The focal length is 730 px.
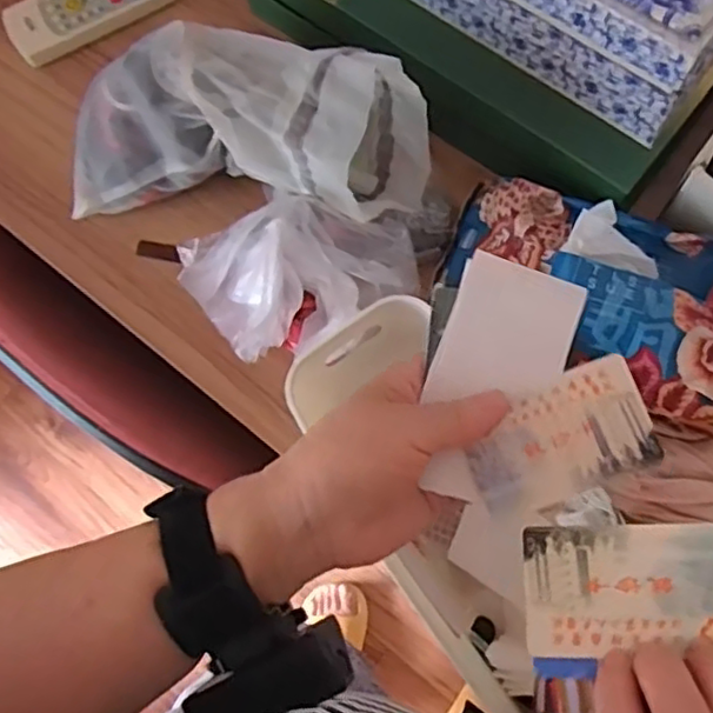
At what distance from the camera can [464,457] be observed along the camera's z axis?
0.345 metres

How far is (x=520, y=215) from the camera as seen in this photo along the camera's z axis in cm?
47.1

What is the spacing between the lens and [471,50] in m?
0.493

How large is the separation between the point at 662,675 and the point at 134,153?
451 millimetres

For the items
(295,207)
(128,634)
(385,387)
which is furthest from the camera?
(295,207)

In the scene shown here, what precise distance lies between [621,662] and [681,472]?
0.196m

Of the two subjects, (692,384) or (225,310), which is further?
(225,310)

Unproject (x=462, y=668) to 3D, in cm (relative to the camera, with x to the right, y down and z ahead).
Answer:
(5.8, 16.7, 39.7)

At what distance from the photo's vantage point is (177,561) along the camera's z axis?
1.017 ft

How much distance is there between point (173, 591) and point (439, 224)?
0.314 metres

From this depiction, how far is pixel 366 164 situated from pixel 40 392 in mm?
301

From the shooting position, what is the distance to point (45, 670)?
290 millimetres

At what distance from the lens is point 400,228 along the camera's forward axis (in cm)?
46.1

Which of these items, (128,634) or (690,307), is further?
(690,307)

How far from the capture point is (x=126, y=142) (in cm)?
52.2

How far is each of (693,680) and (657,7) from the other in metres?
0.324

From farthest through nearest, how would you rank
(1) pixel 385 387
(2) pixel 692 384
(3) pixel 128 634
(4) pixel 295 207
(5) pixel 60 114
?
1. (5) pixel 60 114
2. (4) pixel 295 207
3. (2) pixel 692 384
4. (1) pixel 385 387
5. (3) pixel 128 634

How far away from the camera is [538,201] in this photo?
47.3 centimetres

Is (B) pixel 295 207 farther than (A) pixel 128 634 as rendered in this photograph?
Yes

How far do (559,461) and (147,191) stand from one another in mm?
363

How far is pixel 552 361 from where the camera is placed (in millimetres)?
343

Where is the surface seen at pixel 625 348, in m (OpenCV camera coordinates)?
(0.159, -0.005, 0.420)

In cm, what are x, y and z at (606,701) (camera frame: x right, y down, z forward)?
(9.3, 12.7, 27.0)
